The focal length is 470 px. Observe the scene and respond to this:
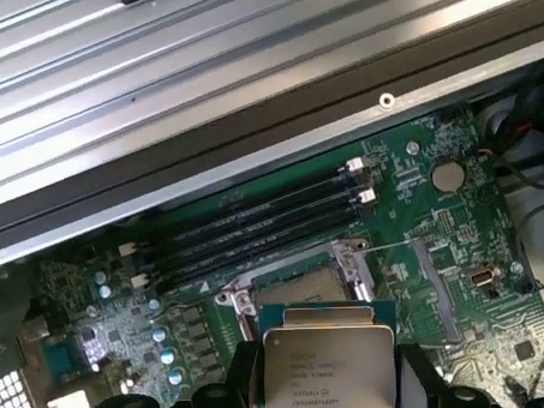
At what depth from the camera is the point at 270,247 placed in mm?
300

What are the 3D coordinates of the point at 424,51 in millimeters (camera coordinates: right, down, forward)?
(48, -48, 147)

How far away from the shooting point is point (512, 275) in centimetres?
29.4

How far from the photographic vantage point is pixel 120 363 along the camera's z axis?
0.31 metres

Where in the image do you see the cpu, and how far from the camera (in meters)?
[327,387], 0.133 meters

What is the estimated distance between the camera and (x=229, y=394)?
0.10 m

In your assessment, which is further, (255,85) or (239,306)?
(255,85)

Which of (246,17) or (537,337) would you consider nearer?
(537,337)

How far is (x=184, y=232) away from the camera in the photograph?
0.999 feet

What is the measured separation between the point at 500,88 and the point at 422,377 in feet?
0.81

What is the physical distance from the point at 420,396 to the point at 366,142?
0.687 feet

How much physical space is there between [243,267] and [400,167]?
4.68 inches

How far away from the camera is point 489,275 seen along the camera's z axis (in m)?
0.28

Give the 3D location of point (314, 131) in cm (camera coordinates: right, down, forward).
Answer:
(1.3, -2.3, 15.0)

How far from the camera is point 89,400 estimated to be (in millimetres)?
285

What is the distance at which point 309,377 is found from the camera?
134 millimetres

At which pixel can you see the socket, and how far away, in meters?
(306, 283), 0.294 meters

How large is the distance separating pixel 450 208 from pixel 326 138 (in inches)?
6.94

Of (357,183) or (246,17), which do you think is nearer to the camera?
(357,183)
